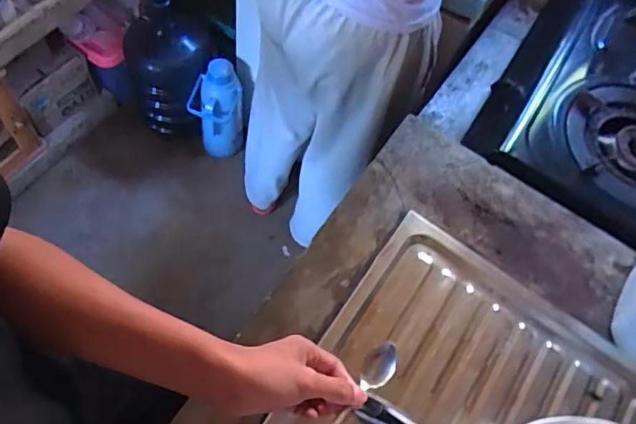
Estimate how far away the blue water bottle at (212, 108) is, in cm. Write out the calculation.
Endpoints: (215, 58), (215, 157)
Actual span ~ 31.8 cm
Span in pixels = 157 - 58 = 99 px
Focal length ~ 500 px
Distance from the camera = focal length * actual span / span in pixels = 500 * 31.8 / 99 = 160.6 cm
